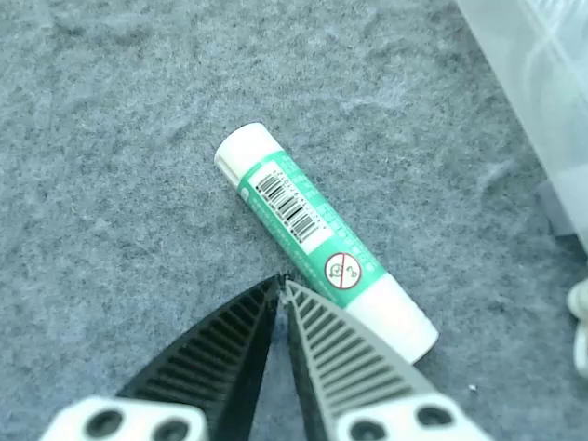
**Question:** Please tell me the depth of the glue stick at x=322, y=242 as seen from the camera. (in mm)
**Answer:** Around 118 millimetres.

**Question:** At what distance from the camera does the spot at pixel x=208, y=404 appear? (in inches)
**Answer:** The depth is 3.2 inches.

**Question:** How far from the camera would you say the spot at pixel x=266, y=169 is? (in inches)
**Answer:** Estimated at 4.9 inches.

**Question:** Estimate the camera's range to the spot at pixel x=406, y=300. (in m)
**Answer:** Looks like 0.115 metres.

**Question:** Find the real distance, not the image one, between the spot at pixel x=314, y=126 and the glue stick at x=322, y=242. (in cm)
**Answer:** Somewhere around 4.2 centimetres.

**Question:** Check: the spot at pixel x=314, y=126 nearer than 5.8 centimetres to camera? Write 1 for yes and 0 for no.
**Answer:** 0

